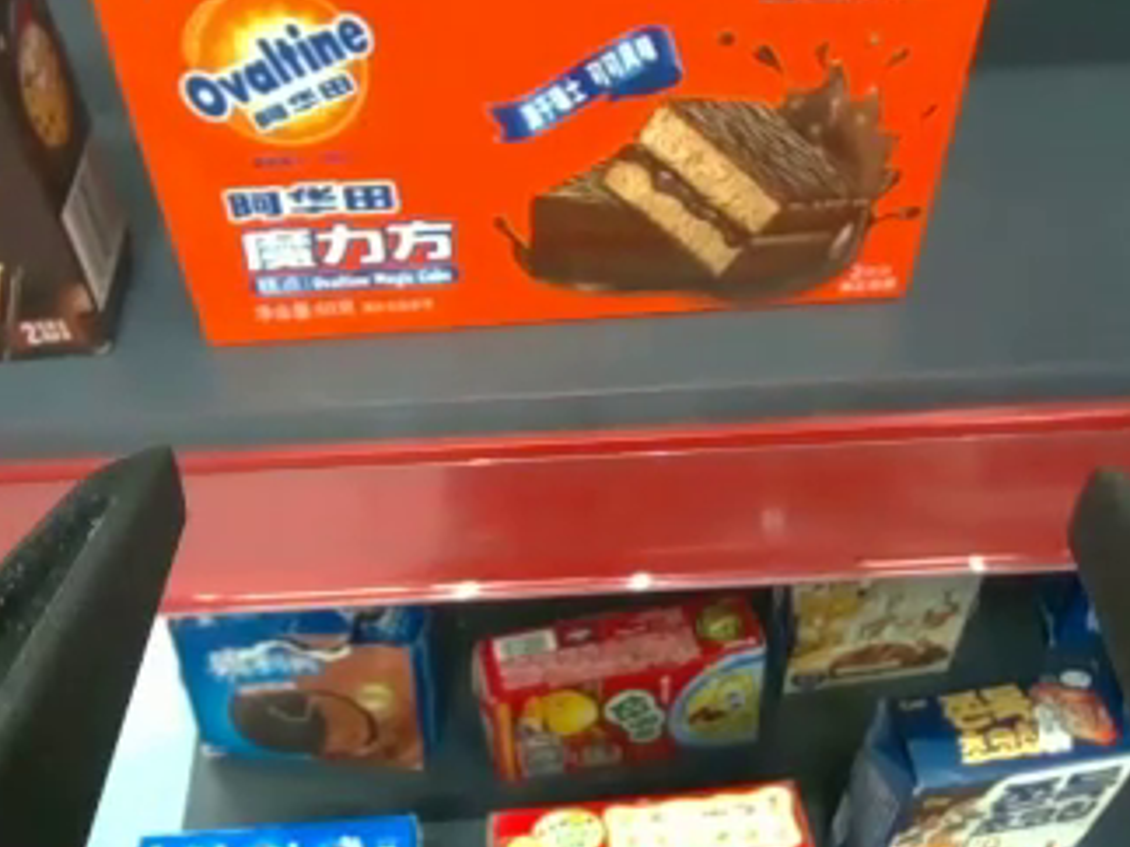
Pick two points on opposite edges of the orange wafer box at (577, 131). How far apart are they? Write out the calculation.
True span ≈ 16.3 cm
Edges: (138, 131), (946, 131)
Span in the image = 946 − 138 = 808 px
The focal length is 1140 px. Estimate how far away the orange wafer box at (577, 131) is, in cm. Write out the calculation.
Distance = focal length × true span ÷ span in the image = 1140 × 16.3 ÷ 808 = 23.0 cm
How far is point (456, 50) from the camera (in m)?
0.214
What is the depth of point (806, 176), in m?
0.239
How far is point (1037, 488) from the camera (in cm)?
24.9
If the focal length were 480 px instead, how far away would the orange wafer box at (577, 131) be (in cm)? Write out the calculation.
Distance = focal length × true span ÷ span in the image = 480 × 16.3 ÷ 808 = 9.7 cm
